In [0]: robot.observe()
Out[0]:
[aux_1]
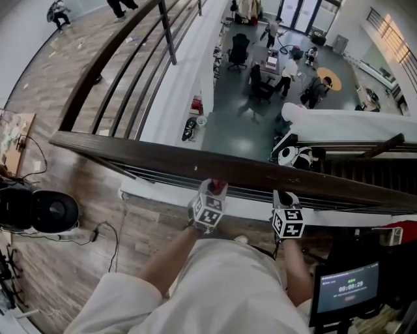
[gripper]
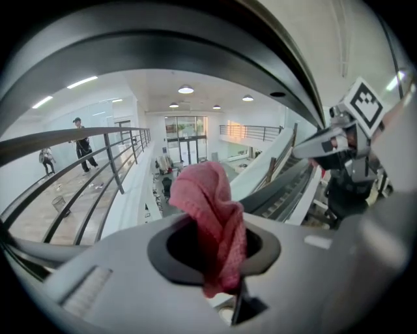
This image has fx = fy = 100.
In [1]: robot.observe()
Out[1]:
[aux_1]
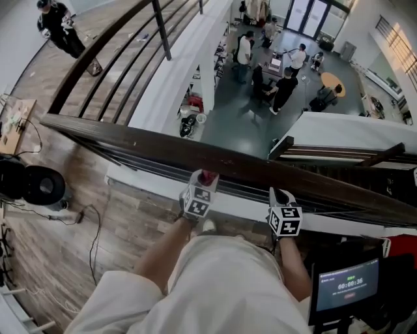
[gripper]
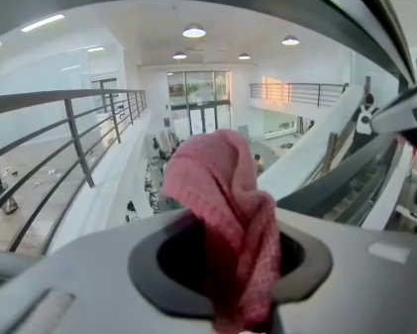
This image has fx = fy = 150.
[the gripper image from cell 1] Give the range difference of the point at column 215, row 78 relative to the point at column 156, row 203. It's 275 centimetres deeper.
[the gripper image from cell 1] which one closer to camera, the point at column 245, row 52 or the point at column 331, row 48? The point at column 331, row 48, it seems.
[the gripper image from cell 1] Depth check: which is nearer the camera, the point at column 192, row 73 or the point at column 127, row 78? The point at column 127, row 78 is the nearer one.
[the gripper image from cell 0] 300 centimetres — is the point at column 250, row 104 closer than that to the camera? Nope.
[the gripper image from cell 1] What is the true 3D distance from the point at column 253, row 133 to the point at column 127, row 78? Somewhere around 782 centimetres.
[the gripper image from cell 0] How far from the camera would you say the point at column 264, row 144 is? Roughly 522 centimetres from the viewpoint.
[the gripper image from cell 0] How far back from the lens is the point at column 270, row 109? The point at column 270, row 109 sits about 460 centimetres away.
